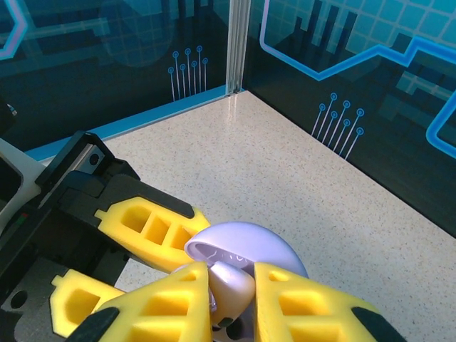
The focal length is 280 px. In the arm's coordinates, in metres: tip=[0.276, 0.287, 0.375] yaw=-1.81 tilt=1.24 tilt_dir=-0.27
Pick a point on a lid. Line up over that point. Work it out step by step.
Lid: pixel (249, 246)
Going straight down, the gripper lands at: (233, 277)
Offset right in the picture ≈ 0.004 m
Offset up in the picture ≈ 0.007 m
Picture right, in the arm's axes = (cos(yaw), sin(yaw)) = (cos(-1.81), sin(-1.81)) = (-0.237, -0.972)
Picture up, in the arm's axes = (-sin(yaw), cos(yaw)) = (0.972, -0.237)
Move = offset right × picture right + offset up × picture up = 0.004 × (-0.237, -0.972) + 0.007 × (0.972, -0.237) = (0.006, -0.006) m
Target = tip + move = (0.276, 0.287) + (0.006, -0.006) = (0.282, 0.281) m
Length of the move = √(0.006² + (-0.006)²) = 0.008 m
Lined up already (within 0.02 m)? 0.008 < 0.02, so yes
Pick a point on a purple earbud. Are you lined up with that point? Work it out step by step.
Purple earbud: pixel (235, 288)
Going straight down, the gripper lands at: (233, 277)
Offset right in the picture ≈ 0.000 m
Offset up in the picture ≈ -0.007 m
Picture right, in the arm's axes = (cos(yaw), sin(yaw)) = (cos(-1.81), sin(-1.81)) = (-0.237, -0.972)
Picture up, in the arm's axes = (-sin(yaw), cos(yaw)) = (0.972, -0.237)
Move = offset right × picture right + offset up × picture up = 0.000 × (-0.237, -0.972) + (-0.007) × (0.972, -0.237) = (-0.007, 0.002) m
Target = tip + move = (0.276, 0.287) + (-0.007, 0.002) = (0.269, 0.289) m
Length of the move = √((-0.007)² + 0.002²) = 0.007 m
Lined up (within 0.02 m)? 0.007 < 0.02, so yes
